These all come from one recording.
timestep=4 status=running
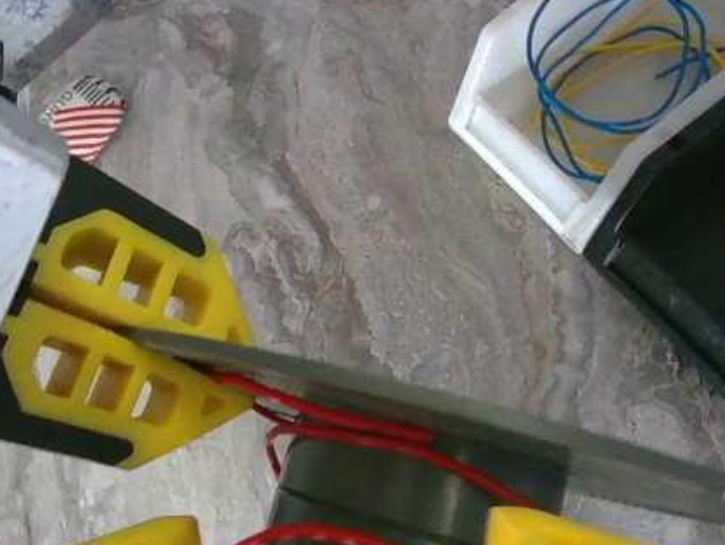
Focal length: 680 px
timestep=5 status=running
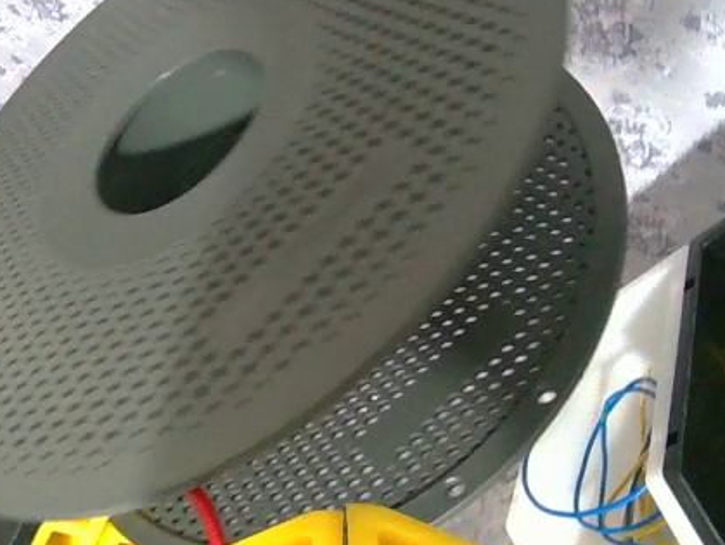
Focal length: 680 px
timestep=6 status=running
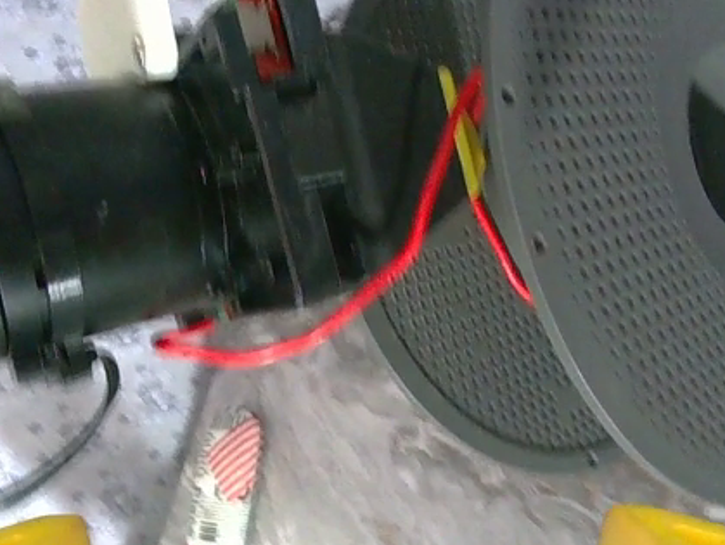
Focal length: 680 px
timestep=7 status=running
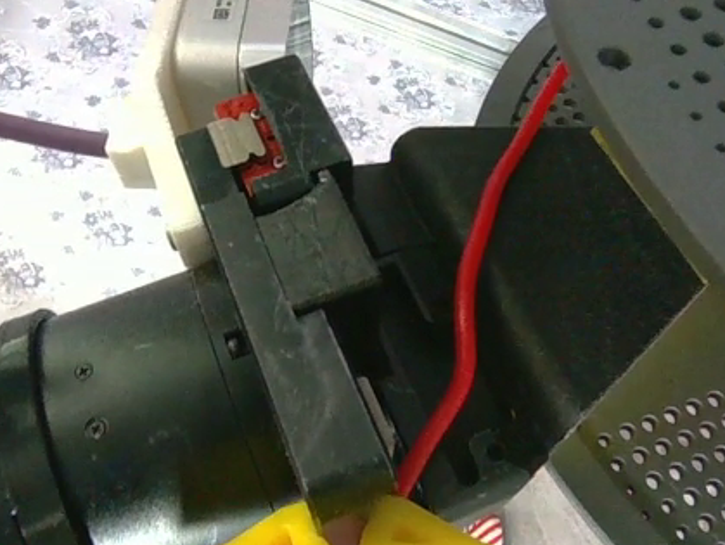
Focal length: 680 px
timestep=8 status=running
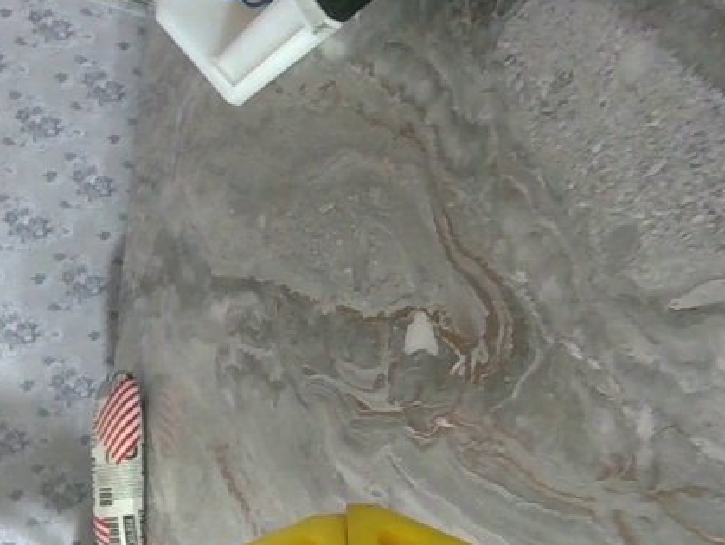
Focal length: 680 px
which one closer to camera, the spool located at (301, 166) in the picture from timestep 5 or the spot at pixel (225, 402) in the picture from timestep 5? the spot at pixel (225, 402) in the picture from timestep 5
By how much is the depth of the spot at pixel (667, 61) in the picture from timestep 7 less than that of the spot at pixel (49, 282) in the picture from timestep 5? 8.2cm
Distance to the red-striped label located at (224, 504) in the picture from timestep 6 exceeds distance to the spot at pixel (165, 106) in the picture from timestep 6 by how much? roughly 41.4cm
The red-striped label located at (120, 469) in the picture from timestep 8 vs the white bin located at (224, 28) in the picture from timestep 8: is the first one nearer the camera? no
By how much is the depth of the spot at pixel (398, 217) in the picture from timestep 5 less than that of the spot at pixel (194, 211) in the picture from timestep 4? 39.6cm
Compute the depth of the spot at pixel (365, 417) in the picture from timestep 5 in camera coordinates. roughly 17.3cm
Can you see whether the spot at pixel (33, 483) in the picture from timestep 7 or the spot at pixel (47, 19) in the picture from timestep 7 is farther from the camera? the spot at pixel (47, 19) in the picture from timestep 7
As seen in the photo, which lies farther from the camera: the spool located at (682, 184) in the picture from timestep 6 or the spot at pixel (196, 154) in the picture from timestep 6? the spool located at (682, 184) in the picture from timestep 6
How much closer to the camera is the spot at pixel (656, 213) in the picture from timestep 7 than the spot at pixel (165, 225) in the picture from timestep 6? 6.7cm
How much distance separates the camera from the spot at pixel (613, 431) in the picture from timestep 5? roughly 42.1cm
